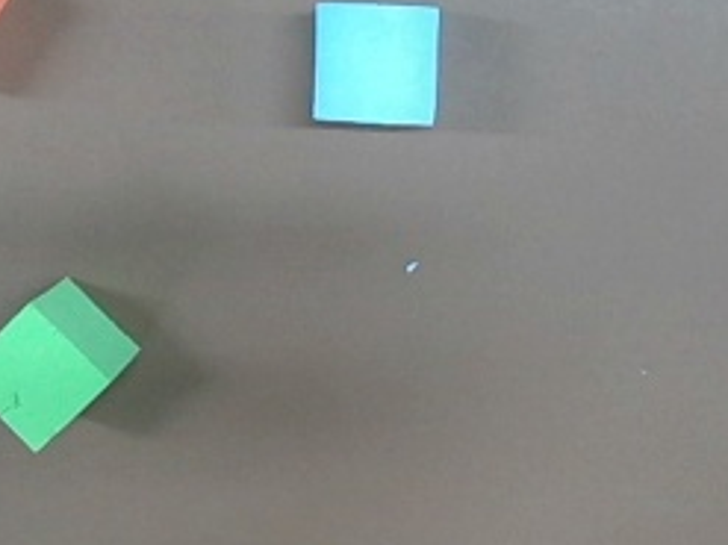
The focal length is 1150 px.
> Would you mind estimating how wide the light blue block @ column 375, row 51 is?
The physical width of the light blue block @ column 375, row 51 comes out to 2.4 inches.
